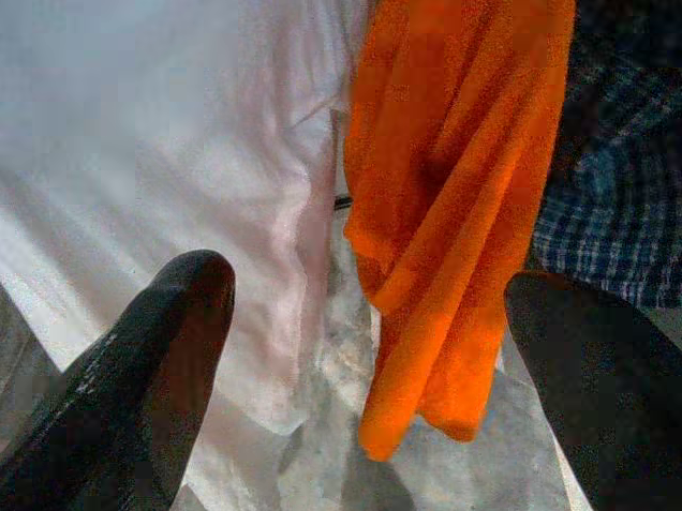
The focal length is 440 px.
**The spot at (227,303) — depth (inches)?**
3.9 inches

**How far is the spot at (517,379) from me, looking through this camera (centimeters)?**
74.4 centimeters

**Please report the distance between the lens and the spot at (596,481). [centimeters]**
6.9 centimeters

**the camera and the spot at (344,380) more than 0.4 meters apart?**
Yes

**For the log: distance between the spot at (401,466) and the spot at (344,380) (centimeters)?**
15.9 centimeters

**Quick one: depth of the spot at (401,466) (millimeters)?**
670 millimeters

